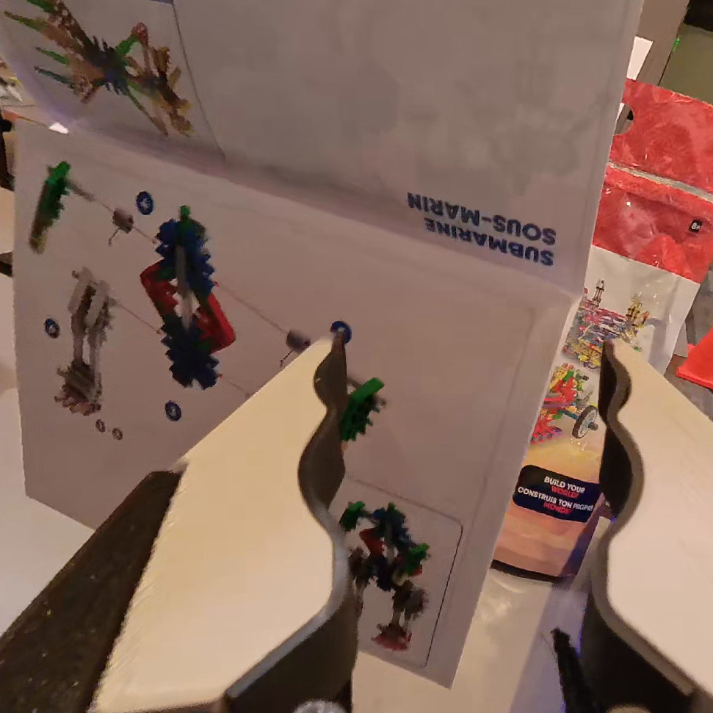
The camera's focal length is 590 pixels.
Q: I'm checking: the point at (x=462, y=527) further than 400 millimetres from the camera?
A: No
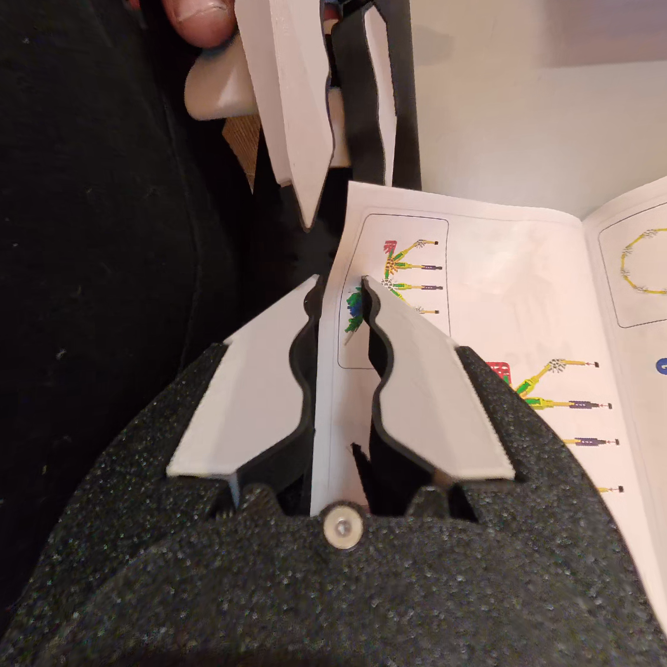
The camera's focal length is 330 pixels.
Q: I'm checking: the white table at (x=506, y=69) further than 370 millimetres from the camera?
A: No
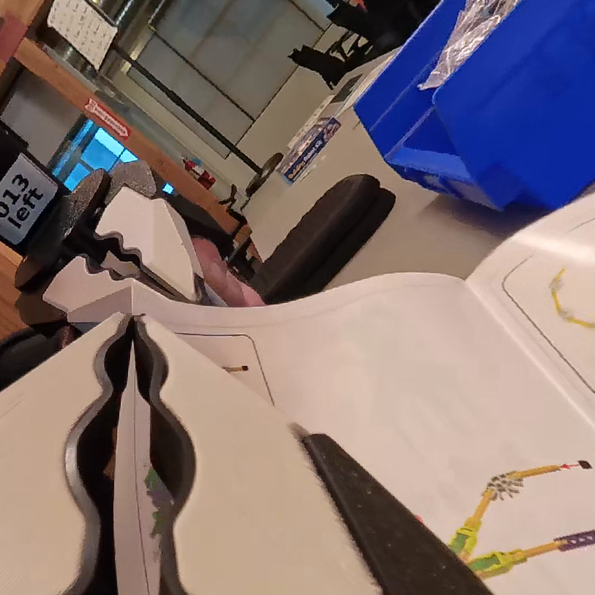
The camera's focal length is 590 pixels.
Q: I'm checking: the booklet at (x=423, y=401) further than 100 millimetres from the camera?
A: Yes
